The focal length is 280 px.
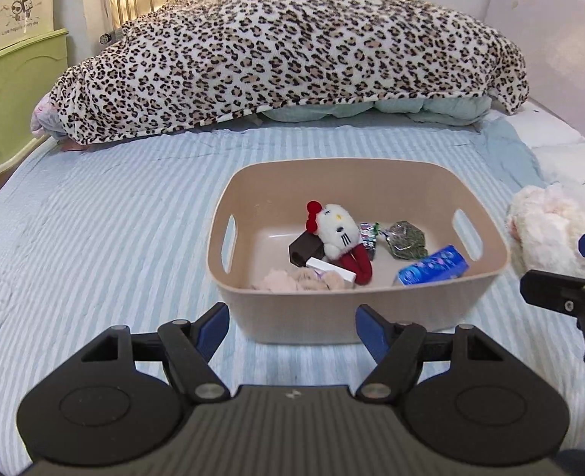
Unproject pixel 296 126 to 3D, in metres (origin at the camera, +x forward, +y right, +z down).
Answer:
(0.675, 0.010, -0.280)

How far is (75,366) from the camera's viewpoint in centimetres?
5.6

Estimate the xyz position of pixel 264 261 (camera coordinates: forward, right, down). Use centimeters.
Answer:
(38.4, -3.9, 3.1)

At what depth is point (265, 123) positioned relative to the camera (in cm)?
69.1

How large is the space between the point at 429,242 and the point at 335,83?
43.4 cm

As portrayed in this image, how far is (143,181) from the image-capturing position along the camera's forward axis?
52.4 cm

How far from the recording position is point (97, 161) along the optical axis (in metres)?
0.611

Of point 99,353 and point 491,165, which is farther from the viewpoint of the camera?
point 491,165

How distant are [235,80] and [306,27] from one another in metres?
0.210

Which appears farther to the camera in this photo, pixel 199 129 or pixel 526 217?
pixel 199 129

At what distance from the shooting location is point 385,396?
5.7 cm

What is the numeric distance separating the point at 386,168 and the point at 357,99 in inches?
14.18

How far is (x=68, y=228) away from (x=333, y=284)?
0.506m

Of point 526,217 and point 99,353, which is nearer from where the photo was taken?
point 99,353

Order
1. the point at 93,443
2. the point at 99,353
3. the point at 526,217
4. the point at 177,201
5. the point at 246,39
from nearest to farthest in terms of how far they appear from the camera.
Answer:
the point at 93,443, the point at 99,353, the point at 526,217, the point at 177,201, the point at 246,39

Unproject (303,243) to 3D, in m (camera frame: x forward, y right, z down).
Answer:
(0.366, 0.014, 0.007)

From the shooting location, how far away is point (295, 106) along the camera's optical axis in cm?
64.3

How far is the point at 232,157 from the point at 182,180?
0.118 meters

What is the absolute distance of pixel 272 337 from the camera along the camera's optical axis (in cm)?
27.8

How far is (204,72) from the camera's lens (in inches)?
21.94

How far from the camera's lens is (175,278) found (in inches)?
13.89

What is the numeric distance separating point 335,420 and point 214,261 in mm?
220

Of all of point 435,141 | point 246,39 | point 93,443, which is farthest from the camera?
point 435,141
